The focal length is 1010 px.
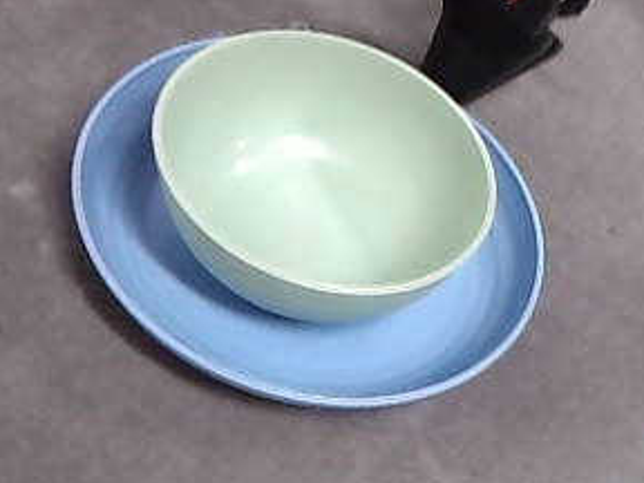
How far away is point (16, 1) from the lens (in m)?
0.516

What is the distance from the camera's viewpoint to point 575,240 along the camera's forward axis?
49.3cm

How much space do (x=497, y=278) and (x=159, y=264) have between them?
14.5 cm

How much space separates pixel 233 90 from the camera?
46.0cm

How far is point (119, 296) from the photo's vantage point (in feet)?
1.323

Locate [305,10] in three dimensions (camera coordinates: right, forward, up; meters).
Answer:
(-0.008, 0.556, 0.121)

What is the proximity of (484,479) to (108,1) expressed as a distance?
11.77 inches

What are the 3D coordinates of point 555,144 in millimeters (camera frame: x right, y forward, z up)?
(123, 532, 52)

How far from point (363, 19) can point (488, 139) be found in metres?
0.114

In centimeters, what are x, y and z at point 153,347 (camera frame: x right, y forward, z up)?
(-6.6, 40.9, -4.2)

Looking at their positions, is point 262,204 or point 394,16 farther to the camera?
point 394,16

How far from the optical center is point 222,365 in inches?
15.43

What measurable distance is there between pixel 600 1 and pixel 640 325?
236 mm

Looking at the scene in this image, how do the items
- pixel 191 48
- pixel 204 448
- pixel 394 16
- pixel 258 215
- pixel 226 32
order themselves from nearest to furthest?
pixel 204 448
pixel 258 215
pixel 191 48
pixel 226 32
pixel 394 16

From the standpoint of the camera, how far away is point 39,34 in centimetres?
50.5

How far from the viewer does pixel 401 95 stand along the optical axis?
0.469 meters

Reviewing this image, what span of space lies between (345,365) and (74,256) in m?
0.118

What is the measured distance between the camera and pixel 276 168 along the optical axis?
470mm

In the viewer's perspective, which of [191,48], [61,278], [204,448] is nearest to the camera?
[204,448]

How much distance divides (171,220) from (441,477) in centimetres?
15.7

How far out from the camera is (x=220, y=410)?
397 millimetres

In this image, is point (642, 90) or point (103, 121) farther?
point (642, 90)

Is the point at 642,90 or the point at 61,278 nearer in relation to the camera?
the point at 61,278
